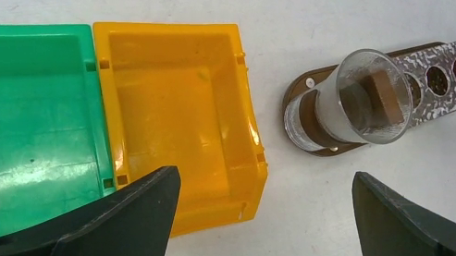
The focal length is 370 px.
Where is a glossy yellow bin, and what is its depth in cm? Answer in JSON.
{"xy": [174, 79], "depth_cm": 37.0}
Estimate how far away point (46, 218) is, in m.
0.308
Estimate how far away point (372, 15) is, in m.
0.502
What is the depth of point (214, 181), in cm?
37.1
